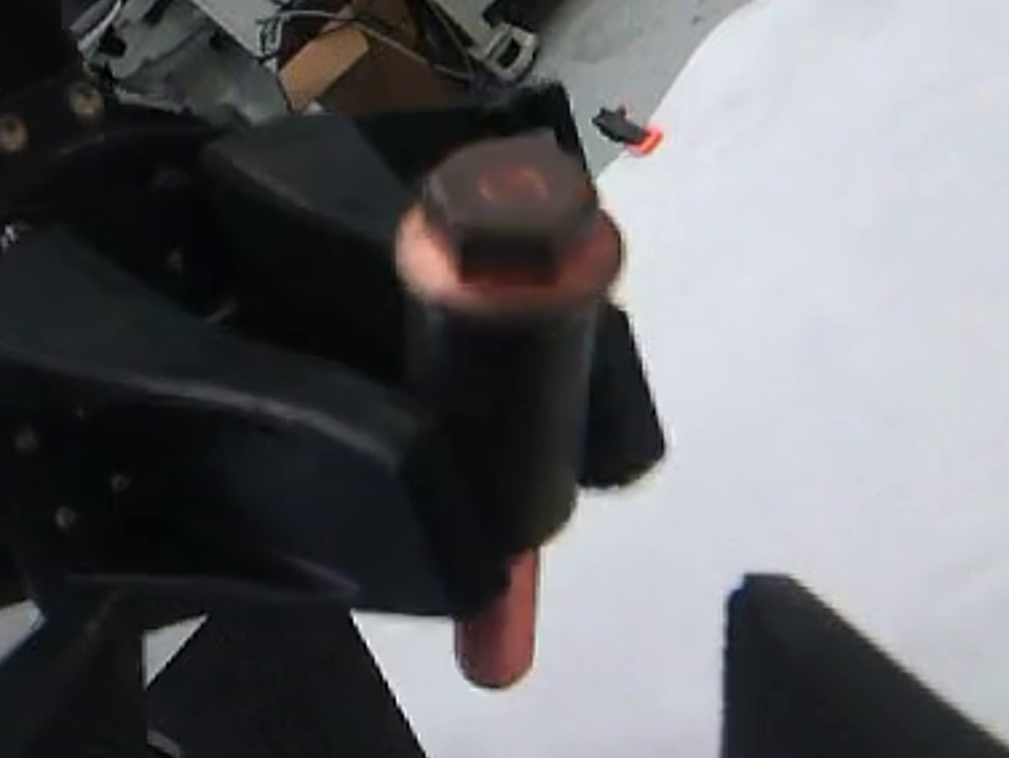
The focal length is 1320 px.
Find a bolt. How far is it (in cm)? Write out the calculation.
Pixel: (507, 202)
Edge pixels: (449, 243), (586, 174)
Apparent size = √((586 − 449)² + (243 − 174)²) = 153 px
Actual size ≈ 1.3 cm
Depth = focal length × actual size / apparent size = 1320 × 1.3 / 153 = 11.2 cm
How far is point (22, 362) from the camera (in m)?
0.125
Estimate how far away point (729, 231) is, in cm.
65.8
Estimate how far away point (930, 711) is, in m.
0.092
